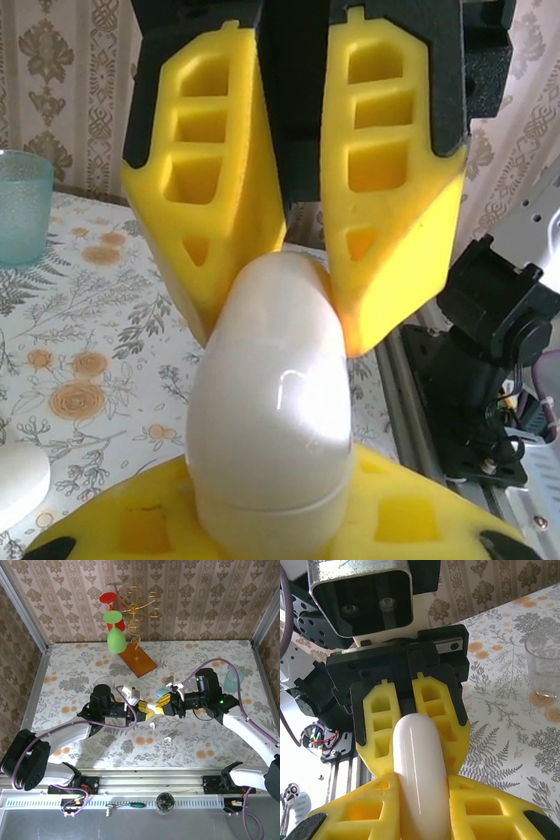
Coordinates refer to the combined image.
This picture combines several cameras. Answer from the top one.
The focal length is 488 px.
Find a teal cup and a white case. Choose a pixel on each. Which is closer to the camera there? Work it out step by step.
Teal cup: at (9, 206), depth ≈ 43.7 cm
White case: at (271, 413), depth ≈ 5.5 cm
Comparison: 5.5 < 43.7
Closer to the camera: white case
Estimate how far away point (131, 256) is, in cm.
55.1
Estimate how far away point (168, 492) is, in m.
0.073
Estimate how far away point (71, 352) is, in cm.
40.5
